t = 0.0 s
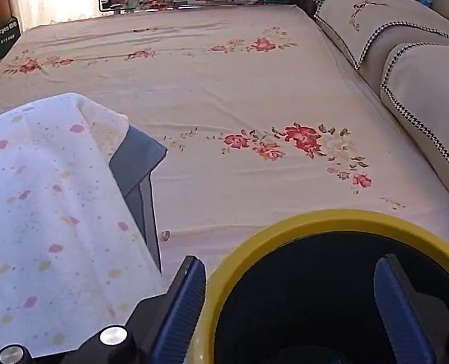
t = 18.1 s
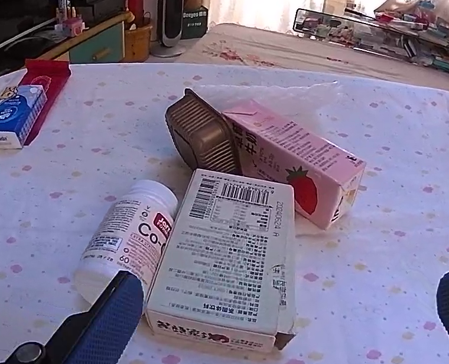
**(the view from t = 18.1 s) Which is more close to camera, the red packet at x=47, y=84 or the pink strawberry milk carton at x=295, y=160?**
pink strawberry milk carton

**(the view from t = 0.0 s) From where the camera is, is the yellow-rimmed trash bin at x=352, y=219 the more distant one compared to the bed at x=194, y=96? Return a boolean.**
false

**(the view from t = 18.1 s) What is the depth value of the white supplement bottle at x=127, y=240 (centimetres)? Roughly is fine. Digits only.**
20

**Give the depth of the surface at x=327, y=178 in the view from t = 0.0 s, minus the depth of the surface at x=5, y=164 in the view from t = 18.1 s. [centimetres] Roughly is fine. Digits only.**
68

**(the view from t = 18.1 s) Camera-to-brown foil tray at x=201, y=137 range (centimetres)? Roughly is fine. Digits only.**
26

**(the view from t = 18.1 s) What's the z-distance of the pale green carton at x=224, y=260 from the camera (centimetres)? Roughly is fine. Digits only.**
21

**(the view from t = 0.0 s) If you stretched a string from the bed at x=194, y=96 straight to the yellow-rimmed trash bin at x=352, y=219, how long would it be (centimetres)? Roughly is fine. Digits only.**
109

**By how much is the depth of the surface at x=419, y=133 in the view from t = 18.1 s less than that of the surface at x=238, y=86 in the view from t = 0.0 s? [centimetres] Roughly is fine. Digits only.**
97

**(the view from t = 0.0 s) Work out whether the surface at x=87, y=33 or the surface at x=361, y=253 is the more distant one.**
surface at x=87, y=33

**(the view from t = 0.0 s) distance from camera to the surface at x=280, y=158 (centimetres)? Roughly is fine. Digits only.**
105

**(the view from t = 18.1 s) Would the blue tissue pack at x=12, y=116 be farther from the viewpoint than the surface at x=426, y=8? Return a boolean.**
false

